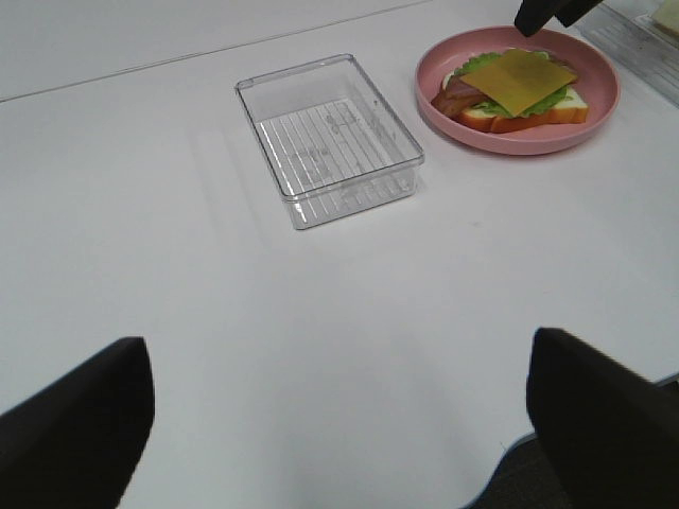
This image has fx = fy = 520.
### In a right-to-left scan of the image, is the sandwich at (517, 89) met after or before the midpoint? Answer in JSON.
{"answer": "before"}

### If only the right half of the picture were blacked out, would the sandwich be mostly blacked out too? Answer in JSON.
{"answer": "yes"}

